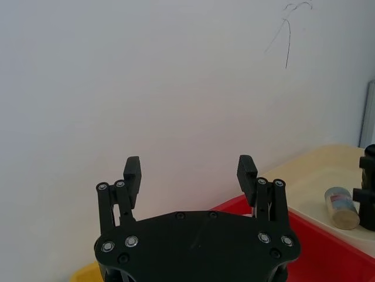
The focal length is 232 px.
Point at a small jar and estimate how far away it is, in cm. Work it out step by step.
Position in the image: (342, 207)
Edge pixels: (334, 187), (348, 230)
Apparent size = √((348 − 334)² + (230 − 187)²) = 45 px
True size ≈ 9.4 cm
Depth = focal length × true size / apparent size = 232 × 9.4 / 45 = 48.5 cm
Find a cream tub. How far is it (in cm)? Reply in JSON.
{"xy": [310, 175], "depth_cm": 65.0}
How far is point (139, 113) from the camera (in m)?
0.379
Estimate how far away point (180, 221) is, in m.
0.118
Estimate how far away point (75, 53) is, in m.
0.314
